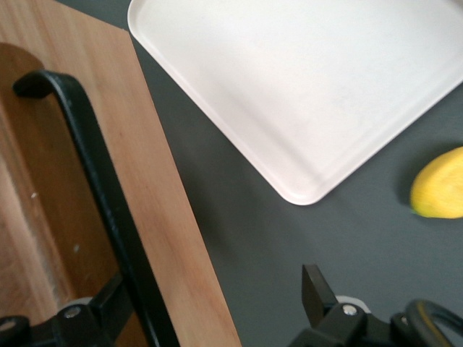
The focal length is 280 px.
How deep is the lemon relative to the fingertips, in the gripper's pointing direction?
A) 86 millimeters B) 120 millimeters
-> B) 120 millimeters
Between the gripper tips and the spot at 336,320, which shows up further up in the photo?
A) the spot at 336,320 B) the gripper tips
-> B) the gripper tips
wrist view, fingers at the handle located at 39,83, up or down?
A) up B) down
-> A) up
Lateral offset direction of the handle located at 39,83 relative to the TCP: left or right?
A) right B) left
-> B) left
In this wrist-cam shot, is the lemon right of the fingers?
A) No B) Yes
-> B) Yes
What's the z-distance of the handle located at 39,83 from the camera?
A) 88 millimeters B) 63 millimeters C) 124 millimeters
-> C) 124 millimeters
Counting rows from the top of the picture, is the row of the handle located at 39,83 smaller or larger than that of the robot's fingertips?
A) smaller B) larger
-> A) smaller
